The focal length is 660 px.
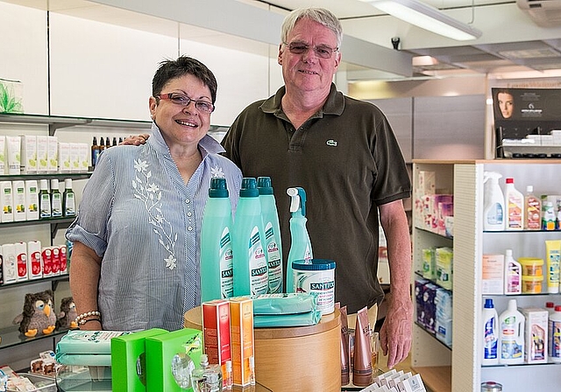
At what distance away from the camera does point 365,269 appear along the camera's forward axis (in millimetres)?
2516

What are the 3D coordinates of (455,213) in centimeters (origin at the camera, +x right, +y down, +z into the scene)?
(128, 13, 482)

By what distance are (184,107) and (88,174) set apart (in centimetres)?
270

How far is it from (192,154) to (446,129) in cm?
638

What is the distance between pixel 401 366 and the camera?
6.32 metres

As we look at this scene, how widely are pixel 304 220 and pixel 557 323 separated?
3.49 meters

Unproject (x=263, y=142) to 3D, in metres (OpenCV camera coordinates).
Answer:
(-0.07, -0.21, 2.57)

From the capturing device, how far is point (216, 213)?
1.53m

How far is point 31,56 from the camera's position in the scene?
4184mm

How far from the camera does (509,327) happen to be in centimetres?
450

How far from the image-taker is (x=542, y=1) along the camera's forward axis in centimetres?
560

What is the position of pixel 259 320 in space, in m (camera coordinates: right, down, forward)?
(-0.05, 0.27, 1.40)

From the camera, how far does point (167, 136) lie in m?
2.12

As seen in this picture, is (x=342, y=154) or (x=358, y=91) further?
(x=358, y=91)

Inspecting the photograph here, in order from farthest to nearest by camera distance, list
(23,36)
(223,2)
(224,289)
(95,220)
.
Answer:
1. (223,2)
2. (23,36)
3. (95,220)
4. (224,289)

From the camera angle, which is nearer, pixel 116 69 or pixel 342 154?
pixel 342 154

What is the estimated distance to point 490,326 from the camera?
4.52 meters

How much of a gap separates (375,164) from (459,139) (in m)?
5.88

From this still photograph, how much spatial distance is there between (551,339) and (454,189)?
1235mm

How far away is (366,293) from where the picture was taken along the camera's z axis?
250 cm

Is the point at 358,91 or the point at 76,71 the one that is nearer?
the point at 76,71

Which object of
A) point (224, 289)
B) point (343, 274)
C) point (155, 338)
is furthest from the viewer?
point (343, 274)

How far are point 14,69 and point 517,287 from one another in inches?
142
